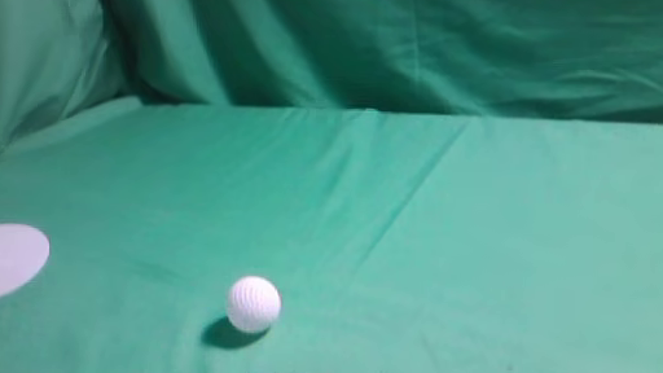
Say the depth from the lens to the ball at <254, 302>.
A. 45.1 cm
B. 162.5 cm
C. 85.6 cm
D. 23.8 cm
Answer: A. 45.1 cm
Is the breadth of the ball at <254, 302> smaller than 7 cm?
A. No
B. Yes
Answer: B. Yes
